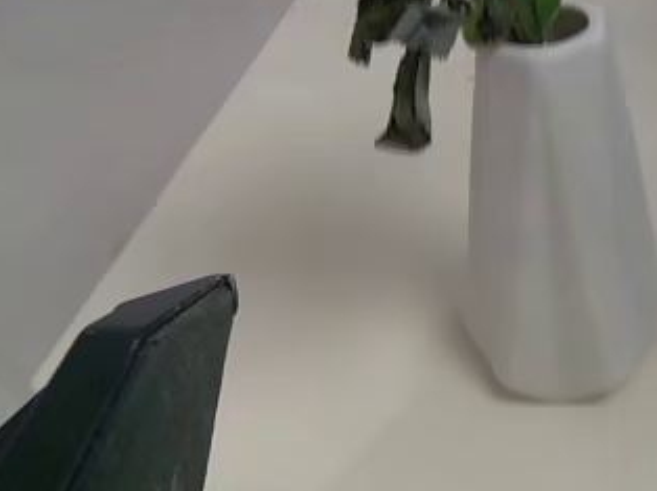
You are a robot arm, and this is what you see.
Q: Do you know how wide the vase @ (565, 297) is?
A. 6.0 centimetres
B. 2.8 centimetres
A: A.
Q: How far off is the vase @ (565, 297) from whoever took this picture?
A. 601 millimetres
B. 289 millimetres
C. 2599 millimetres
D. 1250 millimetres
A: B.
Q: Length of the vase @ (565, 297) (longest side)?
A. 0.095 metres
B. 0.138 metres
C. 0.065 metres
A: B.
